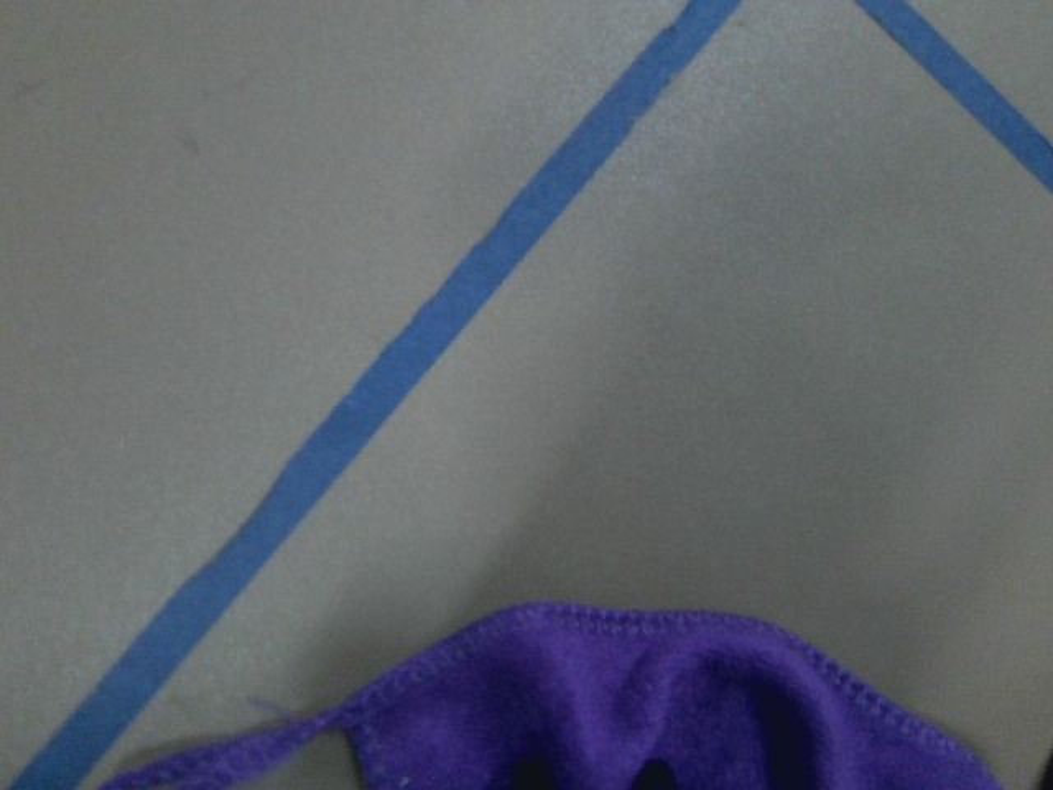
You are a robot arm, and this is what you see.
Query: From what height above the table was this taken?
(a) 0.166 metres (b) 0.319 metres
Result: (a)
